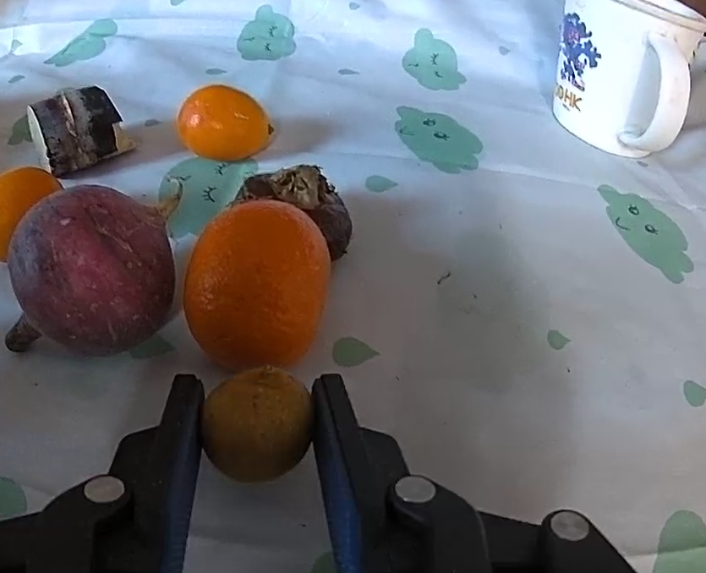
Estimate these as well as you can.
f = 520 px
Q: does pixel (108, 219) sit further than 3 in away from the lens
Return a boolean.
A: True
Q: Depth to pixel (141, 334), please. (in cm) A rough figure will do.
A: It's roughly 13 cm from the lens.
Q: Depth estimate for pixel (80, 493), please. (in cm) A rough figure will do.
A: The camera is 7 cm from pixel (80, 493).
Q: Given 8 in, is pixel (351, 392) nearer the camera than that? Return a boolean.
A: True
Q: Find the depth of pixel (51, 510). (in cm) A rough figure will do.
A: 7 cm.
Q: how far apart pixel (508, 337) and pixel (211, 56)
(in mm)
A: Best guess: 274 mm.
